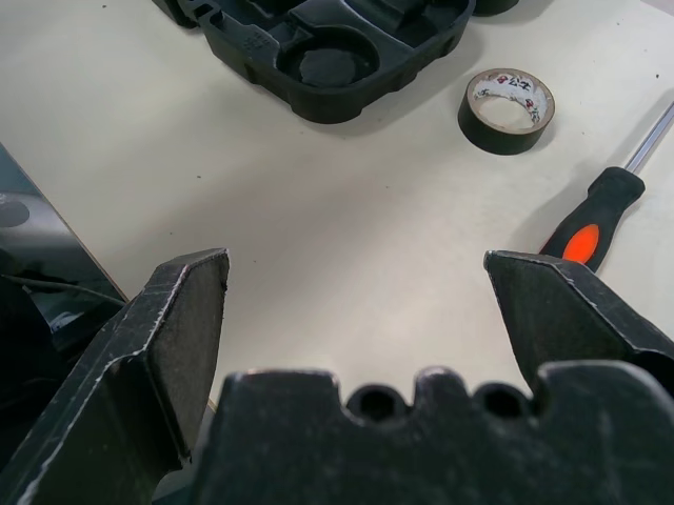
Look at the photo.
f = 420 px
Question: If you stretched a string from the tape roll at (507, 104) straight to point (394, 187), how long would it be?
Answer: 0.090 m

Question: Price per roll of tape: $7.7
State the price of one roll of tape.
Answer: $7.7

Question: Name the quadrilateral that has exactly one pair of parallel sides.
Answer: A trapezoid (trapezium in British English)

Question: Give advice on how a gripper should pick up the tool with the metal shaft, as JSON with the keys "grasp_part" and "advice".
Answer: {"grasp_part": "handle", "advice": "Close the jaws across the handle's width and keep the tip pointed away from people."}

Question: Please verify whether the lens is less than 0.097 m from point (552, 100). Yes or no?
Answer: no

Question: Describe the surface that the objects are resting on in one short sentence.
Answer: The objects are on a pale, off-white tabletop with a few dark specks.

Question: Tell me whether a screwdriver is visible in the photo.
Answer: Yes, it is.

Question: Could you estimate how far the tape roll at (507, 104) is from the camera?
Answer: 0.243 m

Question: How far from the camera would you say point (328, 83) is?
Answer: 0.238 m

